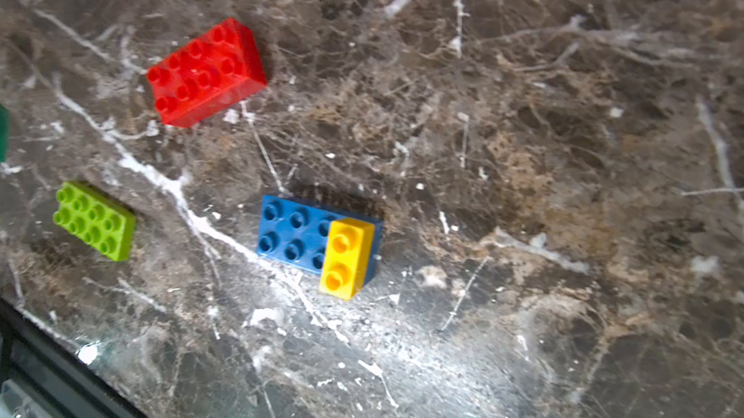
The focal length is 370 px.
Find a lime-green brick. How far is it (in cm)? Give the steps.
Position in the image: (93, 219)
Endpoints: (82, 240), (111, 196)
Span in pixels = sqrt((111 - 82)^2 + (240 - 196)^2) = 53 px
True span: about 3.5 cm
Distance from the camera = focal length * true span / span in pixels = 370 * 3.5 / 53 = 24.4 cm
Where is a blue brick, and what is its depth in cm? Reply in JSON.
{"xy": [296, 233], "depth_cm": 19.5}
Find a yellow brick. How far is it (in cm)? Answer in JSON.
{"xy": [347, 257], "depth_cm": 16.6}
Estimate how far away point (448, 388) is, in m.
0.196
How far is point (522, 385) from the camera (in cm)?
18.2
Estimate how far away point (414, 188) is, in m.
0.190
